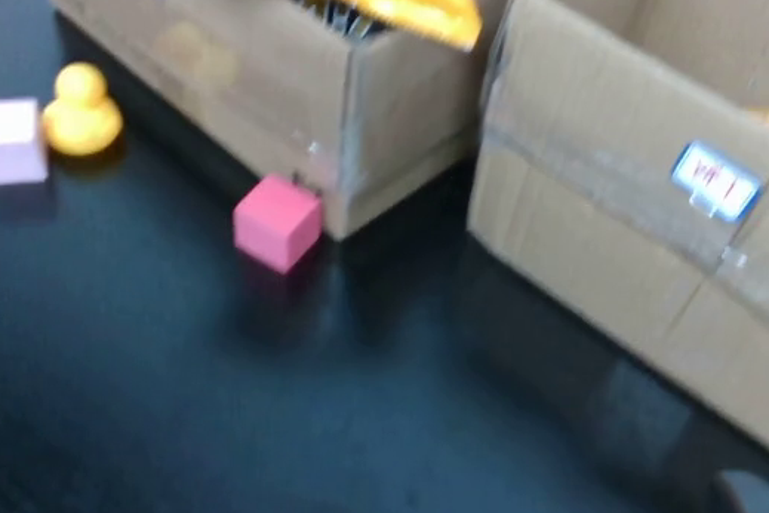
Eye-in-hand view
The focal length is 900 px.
The yellow rubber duck at (82, 120) is approximately 44 mm in width.
The distance from the camera to the yellow rubber duck at (82, 120) is 566 mm.
